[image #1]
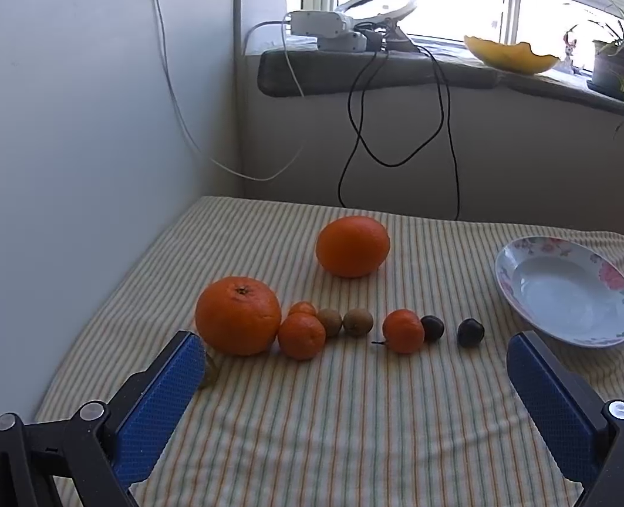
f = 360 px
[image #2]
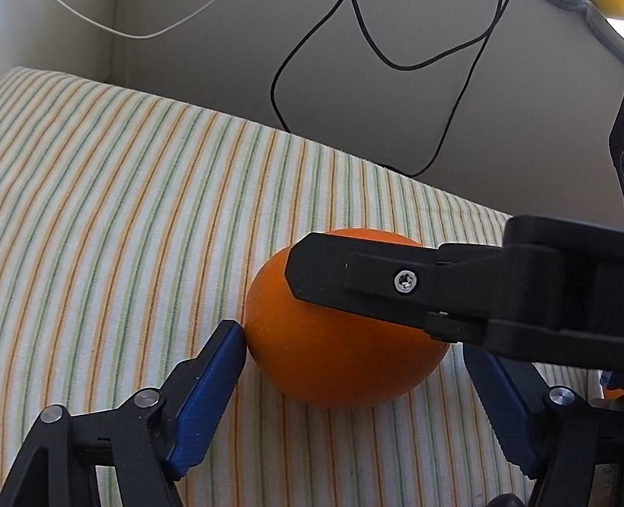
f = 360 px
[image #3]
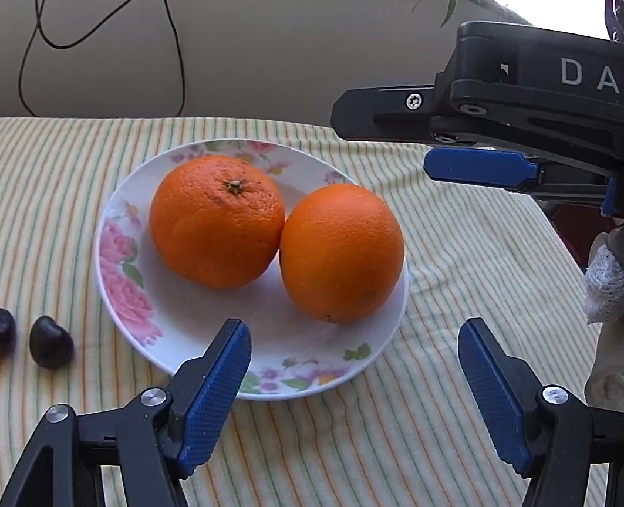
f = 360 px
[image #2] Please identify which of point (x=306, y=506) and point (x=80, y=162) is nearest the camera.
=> point (x=306, y=506)
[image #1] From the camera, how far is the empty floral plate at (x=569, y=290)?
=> Looks like 326 mm.
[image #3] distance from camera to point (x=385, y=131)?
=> Estimated at 111 mm.
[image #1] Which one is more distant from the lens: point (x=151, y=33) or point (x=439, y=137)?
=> point (x=439, y=137)
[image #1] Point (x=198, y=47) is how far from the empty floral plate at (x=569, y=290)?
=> They're about 589 mm apart.
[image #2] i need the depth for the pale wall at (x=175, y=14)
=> The depth is 291 mm.
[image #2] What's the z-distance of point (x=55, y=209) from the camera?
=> Around 132 mm.
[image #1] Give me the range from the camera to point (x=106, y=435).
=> The depth is 65 mm.
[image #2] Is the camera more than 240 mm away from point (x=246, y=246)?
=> No
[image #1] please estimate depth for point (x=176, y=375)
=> 93 mm.
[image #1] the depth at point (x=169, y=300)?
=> Close to 354 mm.
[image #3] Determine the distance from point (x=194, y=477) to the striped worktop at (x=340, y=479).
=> Straight line: 69 mm.
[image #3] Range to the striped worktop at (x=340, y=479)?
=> Depth: 150 mm.
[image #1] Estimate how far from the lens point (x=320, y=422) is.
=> The camera is 245 mm from point (x=320, y=422).
